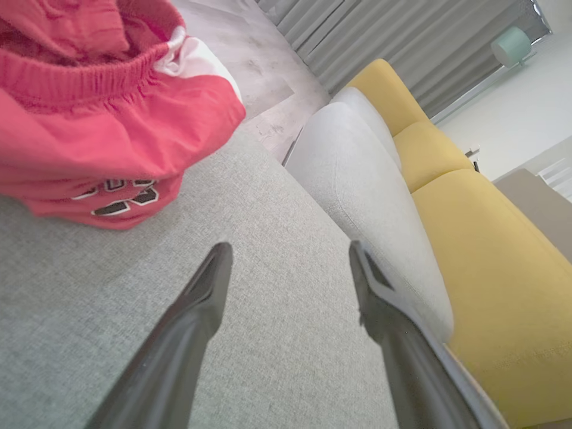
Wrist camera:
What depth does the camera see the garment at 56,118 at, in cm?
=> about 11.0cm
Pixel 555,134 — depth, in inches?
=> about 64.4in
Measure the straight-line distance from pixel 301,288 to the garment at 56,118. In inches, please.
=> about 8.0in
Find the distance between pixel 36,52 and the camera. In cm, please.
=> about 11.5cm
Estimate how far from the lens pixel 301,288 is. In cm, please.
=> about 25.4cm
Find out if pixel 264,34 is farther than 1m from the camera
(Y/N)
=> Y
